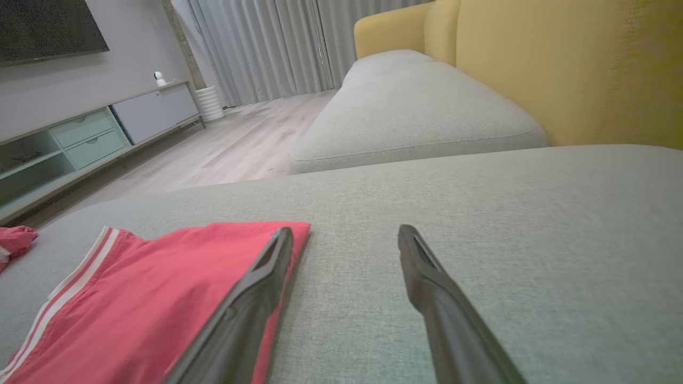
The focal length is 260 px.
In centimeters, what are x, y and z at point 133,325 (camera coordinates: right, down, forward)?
(-13.8, 7.4, 16.9)

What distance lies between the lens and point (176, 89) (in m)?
2.456

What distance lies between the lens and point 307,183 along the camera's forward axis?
0.377 m

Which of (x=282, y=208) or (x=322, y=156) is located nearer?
(x=282, y=208)

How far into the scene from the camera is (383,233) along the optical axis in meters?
0.237

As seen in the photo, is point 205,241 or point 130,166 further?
point 130,166

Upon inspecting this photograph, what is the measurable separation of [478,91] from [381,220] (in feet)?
2.080

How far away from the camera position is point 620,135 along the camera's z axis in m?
0.416

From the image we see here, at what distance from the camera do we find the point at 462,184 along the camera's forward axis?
0.286 meters

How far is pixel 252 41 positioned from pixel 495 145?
3694 millimetres

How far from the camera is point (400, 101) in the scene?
688 mm

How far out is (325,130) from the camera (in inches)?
25.19

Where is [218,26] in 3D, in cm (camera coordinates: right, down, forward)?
(-153.2, -232.1, 318.6)

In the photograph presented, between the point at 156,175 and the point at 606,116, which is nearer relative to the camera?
the point at 606,116

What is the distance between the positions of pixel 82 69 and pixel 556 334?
3.070 metres

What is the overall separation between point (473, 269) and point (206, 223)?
292 millimetres

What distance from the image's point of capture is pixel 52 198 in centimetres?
173.0
